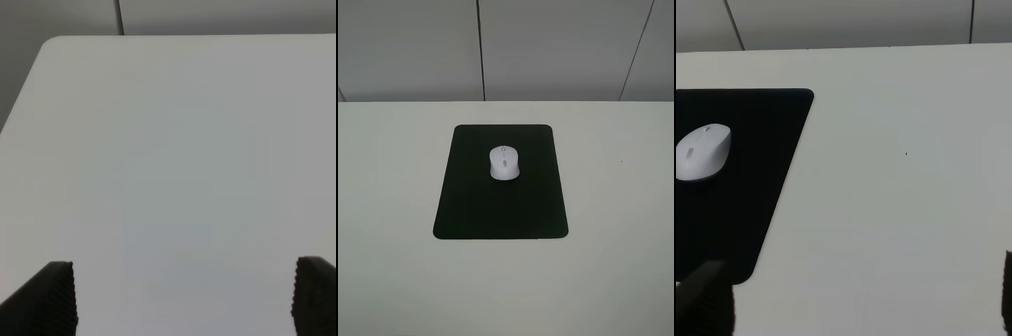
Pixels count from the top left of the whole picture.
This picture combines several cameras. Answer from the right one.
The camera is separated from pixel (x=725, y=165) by 0.48 m.
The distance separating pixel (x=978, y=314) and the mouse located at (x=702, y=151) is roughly 0.37 m.
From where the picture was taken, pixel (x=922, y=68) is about 0.57 m away.
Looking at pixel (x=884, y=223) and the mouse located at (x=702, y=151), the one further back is the mouse located at (x=702, y=151).
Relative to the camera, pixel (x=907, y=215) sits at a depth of 0.40 m.
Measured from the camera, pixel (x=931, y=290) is 0.35 m away.
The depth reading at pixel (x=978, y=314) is 0.32 m.
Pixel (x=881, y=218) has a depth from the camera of 0.41 m.
